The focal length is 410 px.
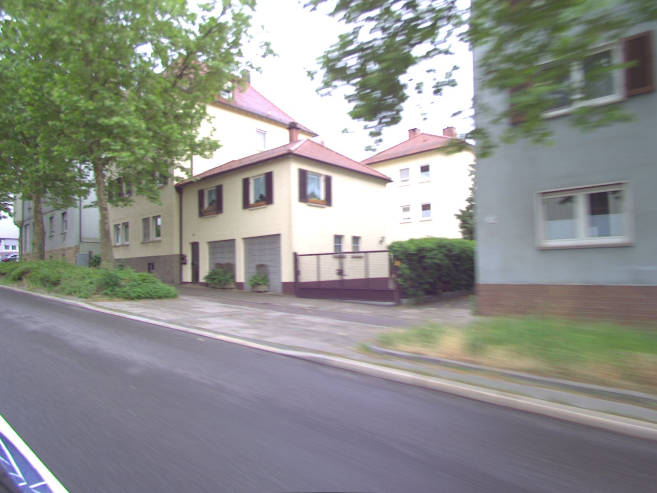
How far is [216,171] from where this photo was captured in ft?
68.9

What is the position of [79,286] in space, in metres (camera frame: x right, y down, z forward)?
(-7.96, 1.25, 13.15)

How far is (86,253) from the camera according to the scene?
106 ft

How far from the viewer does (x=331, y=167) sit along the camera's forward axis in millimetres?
18471

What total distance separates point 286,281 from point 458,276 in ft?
22.2

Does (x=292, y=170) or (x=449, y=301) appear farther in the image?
(x=292, y=170)

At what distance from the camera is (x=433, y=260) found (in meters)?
14.0

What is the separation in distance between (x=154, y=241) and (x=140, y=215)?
2216mm

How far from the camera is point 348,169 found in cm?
1907

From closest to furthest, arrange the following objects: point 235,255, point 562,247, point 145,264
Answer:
1. point 562,247
2. point 235,255
3. point 145,264

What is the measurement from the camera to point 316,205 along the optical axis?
17498 millimetres

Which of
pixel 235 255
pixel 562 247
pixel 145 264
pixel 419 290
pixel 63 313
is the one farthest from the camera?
pixel 145 264

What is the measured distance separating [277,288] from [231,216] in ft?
14.5

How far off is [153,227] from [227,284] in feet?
25.6

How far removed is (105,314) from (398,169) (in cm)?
2475

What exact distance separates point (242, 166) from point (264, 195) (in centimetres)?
170

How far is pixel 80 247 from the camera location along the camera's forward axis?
32152 millimetres

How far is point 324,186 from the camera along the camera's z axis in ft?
59.1

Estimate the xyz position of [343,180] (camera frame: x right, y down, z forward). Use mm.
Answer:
(711, -2972, 19121)

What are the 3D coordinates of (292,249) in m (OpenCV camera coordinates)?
(-1.42, 0.09, 16.44)

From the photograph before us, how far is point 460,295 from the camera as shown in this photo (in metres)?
16.4

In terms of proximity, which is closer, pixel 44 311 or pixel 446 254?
pixel 44 311

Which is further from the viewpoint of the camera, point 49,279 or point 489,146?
point 49,279
